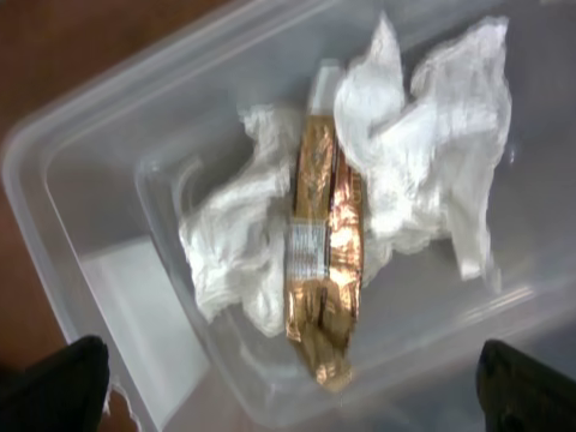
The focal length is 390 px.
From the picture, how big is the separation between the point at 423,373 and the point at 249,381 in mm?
108

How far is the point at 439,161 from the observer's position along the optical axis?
0.199 meters

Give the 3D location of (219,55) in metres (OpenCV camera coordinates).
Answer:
(-0.031, -0.073, 0.177)

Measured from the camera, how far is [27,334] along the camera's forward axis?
10.53 inches

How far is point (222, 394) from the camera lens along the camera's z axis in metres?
0.249

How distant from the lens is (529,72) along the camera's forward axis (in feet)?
0.725

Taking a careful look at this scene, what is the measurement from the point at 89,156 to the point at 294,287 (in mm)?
116

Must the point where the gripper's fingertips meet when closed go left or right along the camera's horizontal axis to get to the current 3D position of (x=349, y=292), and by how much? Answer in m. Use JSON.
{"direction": "right", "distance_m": 0.032}

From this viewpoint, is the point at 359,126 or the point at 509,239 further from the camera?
the point at 509,239

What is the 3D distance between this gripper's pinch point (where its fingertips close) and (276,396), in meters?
0.171

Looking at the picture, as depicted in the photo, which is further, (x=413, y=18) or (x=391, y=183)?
(x=413, y=18)

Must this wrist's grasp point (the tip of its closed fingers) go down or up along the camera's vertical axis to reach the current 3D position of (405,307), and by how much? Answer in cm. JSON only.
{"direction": "down", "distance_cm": 2.1}

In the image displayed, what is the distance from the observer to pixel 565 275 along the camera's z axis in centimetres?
22.5

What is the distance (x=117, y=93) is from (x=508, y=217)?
21.5 cm

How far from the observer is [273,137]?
21.0cm

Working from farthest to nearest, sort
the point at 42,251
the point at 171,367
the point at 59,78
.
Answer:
the point at 59,78, the point at 171,367, the point at 42,251

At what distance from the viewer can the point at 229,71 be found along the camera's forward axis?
0.649 ft

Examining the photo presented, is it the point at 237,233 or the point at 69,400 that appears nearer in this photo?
the point at 69,400

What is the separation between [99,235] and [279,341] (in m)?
0.125

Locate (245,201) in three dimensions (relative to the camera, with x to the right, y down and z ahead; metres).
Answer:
(-0.023, -0.008, 0.208)

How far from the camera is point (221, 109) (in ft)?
0.737

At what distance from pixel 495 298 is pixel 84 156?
234 mm

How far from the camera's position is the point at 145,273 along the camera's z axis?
0.203 metres

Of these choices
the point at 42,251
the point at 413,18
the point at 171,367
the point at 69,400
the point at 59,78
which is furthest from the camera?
the point at 59,78

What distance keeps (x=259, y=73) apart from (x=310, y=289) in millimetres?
118

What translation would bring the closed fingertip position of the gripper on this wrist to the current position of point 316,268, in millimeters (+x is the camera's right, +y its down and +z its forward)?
(14, -8, 104)

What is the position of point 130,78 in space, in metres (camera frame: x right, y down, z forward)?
(-0.058, -0.051, 0.144)
